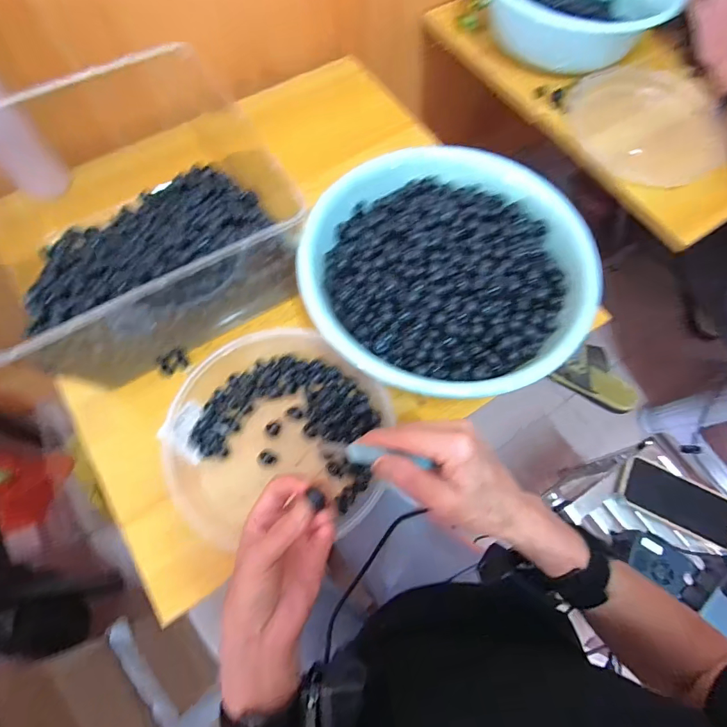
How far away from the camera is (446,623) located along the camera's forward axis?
0.415m

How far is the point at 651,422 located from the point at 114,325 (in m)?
1.124

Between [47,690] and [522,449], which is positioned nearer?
[47,690]

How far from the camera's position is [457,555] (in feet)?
1.504

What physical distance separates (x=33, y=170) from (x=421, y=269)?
1.688 feet

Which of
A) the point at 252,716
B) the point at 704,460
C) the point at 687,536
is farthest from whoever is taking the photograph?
the point at 704,460

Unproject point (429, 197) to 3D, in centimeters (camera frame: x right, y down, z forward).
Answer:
(7.9, -19.6, 49.4)

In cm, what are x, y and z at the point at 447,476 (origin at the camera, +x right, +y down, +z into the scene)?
(5.8, 7.8, 27.7)

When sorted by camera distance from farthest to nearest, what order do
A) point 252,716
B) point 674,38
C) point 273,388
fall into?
point 674,38
point 273,388
point 252,716

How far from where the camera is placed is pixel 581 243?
17.52 inches

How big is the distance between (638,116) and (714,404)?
562 mm

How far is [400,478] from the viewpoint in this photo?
27.6 cm

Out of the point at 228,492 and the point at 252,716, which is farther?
the point at 228,492

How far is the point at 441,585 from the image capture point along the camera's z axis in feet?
1.418

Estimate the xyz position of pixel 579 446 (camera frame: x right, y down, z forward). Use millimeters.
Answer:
(547, 212, 1017)

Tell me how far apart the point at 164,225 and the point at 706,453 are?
1087mm

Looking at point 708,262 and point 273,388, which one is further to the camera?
point 708,262

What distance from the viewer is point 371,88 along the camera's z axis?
0.670 meters

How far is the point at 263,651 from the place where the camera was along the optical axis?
264 millimetres

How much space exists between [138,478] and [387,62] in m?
0.804

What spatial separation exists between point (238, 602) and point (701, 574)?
0.661m

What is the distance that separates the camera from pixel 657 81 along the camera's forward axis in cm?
67.1

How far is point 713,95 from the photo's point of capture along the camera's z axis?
0.653m
